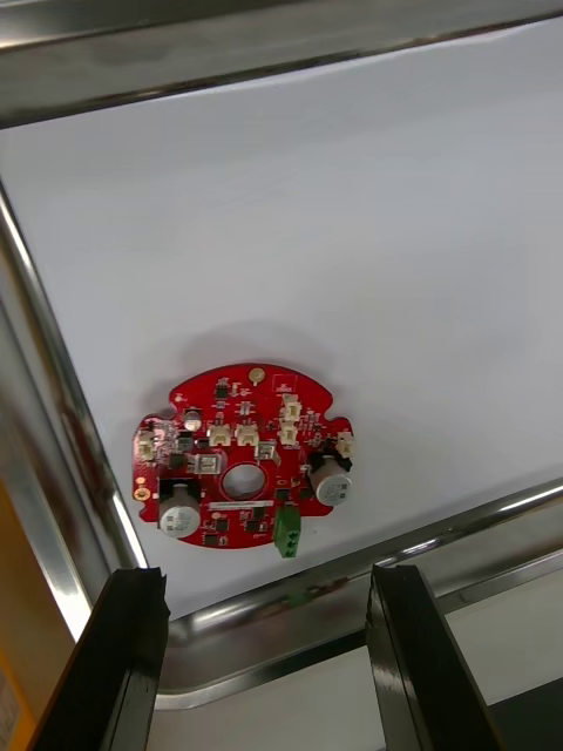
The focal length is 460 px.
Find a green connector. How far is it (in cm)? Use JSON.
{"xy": [287, 522], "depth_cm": 19.9}
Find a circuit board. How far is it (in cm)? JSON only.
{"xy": [249, 454], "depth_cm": 19.0}
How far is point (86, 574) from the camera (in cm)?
17.5
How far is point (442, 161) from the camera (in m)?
0.189
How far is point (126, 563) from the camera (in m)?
0.198
